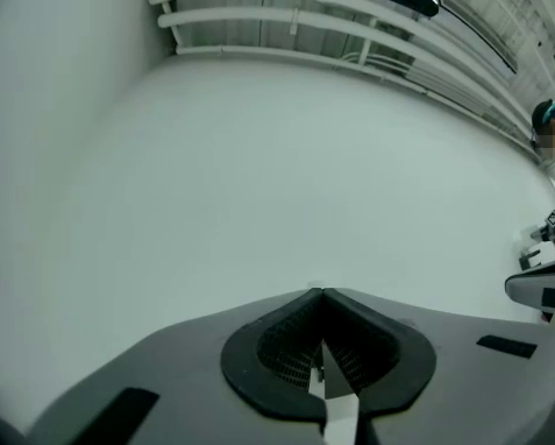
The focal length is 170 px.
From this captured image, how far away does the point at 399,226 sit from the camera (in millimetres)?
494

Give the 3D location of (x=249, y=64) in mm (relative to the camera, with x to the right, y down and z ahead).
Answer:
(-232, -1006, 897)

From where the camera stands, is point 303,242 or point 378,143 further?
point 378,143

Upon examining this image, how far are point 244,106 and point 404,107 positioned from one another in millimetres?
1017

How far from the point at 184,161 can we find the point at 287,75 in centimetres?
82.2

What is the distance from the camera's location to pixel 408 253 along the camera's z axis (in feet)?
1.519

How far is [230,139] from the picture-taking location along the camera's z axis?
620mm

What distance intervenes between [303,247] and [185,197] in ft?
1.248

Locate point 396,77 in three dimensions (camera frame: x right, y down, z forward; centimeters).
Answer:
(82.1, -106.1, 83.1)

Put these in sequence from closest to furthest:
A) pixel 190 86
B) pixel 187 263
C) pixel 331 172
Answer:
pixel 187 263 → pixel 331 172 → pixel 190 86

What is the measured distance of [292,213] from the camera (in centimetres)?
51.0

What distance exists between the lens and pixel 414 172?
0.582m

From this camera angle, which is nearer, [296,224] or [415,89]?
[296,224]

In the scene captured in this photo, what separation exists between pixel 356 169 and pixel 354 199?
135 millimetres

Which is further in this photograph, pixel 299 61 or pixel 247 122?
pixel 299 61

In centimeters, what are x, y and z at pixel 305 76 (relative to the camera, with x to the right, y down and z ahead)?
(13.5, -90.0, 86.3)

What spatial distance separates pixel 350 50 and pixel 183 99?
1339 mm

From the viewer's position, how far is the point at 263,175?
559mm

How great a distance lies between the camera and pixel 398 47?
64.9 cm

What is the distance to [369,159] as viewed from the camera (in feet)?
1.973

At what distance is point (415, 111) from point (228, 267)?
142.5cm

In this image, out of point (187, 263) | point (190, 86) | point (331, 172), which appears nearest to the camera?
point (187, 263)

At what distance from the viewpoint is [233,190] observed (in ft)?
1.754
